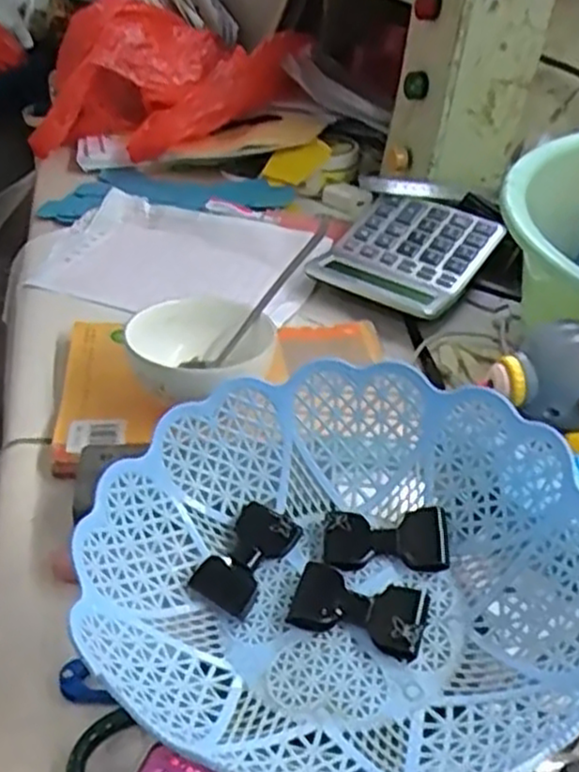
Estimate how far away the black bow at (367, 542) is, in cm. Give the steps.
Edges: (323, 539), (448, 539)
Real span ≈ 6.8 cm
Span in pixels = 448 - 323 = 125 px
Focal length ≈ 740 px
Depth = focal length × real span / span in pixels = 740 × 6.8 / 125 = 40.3 cm
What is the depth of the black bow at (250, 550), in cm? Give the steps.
Edges: (276, 512), (211, 605)
Real span ≈ 6.3 cm
Span in pixels = √((276 - 211)² + (605 - 512)²) = 113 px
Depth = focal length × real span / span in pixels = 740 × 6.3 / 113 = 41.3 cm
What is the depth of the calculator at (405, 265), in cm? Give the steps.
Edges: (306, 272), (505, 231)
Real span ≈ 19.7 cm
Span in pixels = √((505 - 306)² + (272 - 231)²) = 203 px
Depth = focal length × real span / span in pixels = 740 × 19.7 / 203 = 71.8 cm
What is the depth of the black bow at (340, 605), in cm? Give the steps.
Edges: (294, 592), (425, 629)
Real span ≈ 6.9 cm
Span in pixels = √((425 - 294)² + (629 - 592)²) = 136 px
Depth = focal length × real span / span in pixels = 740 × 6.9 / 136 = 37.5 cm
